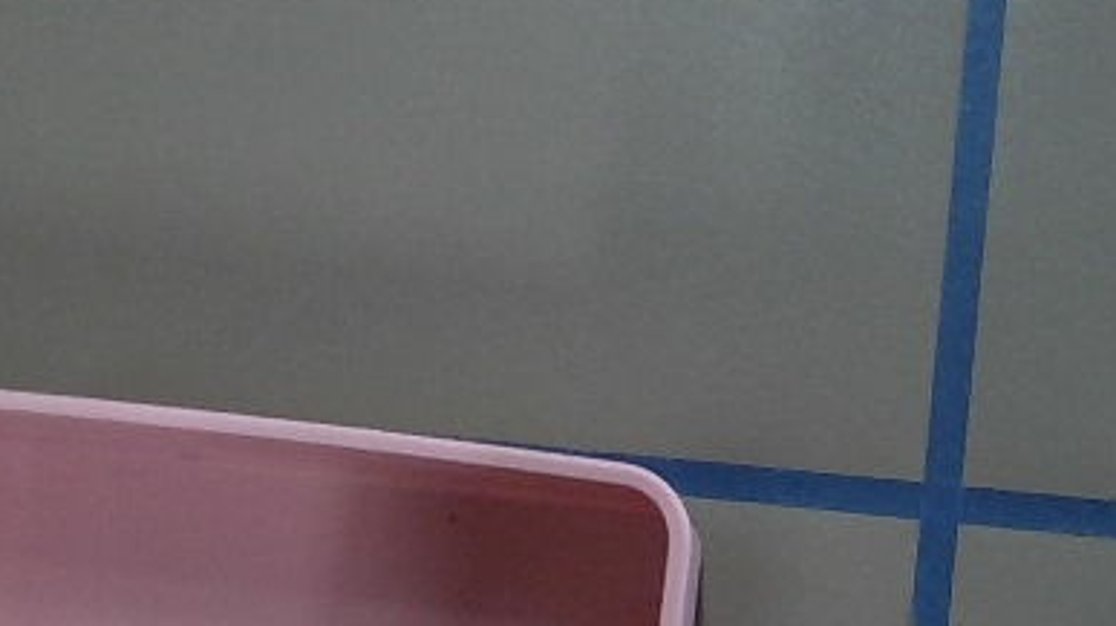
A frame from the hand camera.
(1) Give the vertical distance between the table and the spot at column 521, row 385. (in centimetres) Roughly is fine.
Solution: It's 0 cm up.
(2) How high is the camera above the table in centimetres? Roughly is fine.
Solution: The camera is at 36 cm.
